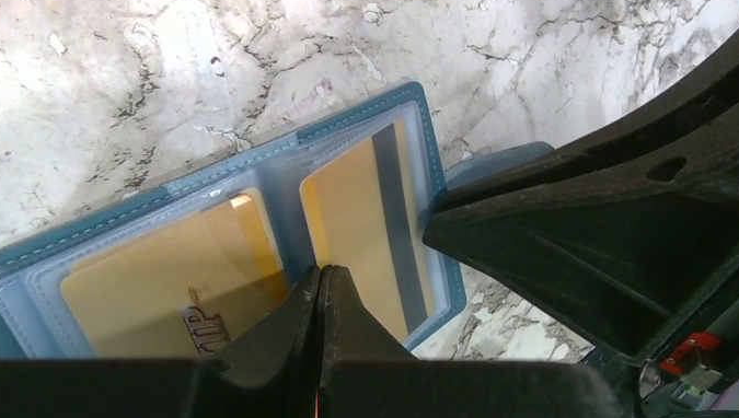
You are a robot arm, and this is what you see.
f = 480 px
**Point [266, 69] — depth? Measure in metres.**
About 0.147 metres from the camera.

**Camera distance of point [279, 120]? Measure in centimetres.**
15.2 centimetres from the camera.

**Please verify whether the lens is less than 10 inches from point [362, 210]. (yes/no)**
yes

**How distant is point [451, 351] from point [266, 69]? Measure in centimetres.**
About 14.9 centimetres, straight-line.

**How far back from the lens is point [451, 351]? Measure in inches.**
I'd say 8.7 inches.

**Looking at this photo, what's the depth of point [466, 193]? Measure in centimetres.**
Somewhere near 18.0 centimetres.

